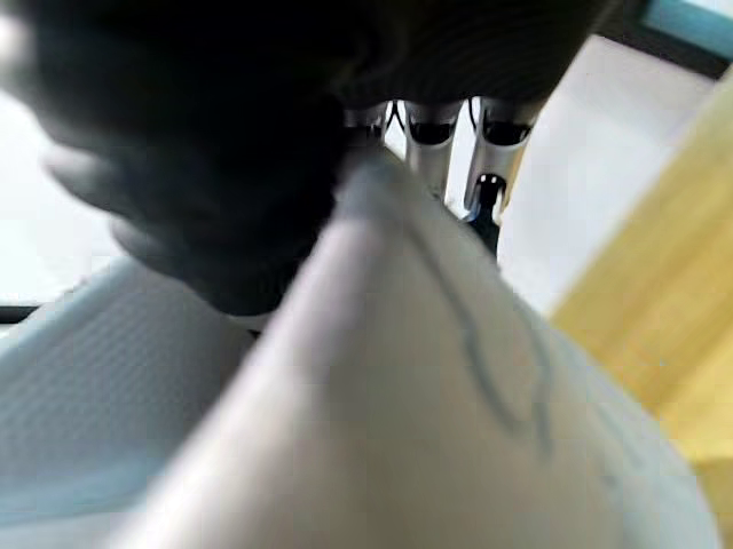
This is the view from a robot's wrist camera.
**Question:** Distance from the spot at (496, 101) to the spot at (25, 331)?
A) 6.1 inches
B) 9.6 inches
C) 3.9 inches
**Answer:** C)

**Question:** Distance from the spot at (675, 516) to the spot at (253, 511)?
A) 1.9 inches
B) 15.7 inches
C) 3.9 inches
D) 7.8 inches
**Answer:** C)

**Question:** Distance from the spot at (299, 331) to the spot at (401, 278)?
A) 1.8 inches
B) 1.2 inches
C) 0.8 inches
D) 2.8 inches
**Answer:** C)

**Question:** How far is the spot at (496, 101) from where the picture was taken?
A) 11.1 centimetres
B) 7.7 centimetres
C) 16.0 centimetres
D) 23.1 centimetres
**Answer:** B)

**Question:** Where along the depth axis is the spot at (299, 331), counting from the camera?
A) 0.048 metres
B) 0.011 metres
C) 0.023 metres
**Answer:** A)

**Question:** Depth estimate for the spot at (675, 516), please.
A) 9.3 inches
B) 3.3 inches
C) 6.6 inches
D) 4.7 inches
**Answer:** B)

